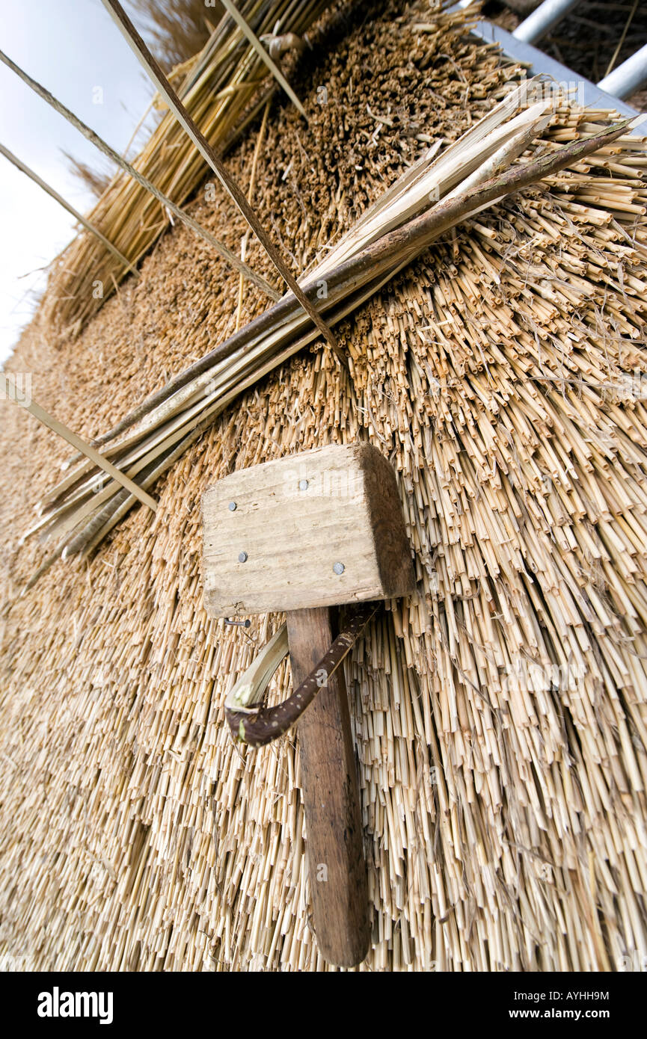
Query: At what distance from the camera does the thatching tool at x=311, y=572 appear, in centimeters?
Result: 37.6 cm
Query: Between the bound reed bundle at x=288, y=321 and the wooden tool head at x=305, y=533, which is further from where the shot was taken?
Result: the bound reed bundle
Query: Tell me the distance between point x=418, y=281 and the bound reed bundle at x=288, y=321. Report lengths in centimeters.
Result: 11.9 cm
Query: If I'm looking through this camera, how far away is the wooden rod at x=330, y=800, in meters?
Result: 0.374 m
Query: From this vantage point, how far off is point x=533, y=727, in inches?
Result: 14.1 in
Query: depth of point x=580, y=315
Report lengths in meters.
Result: 0.401 m
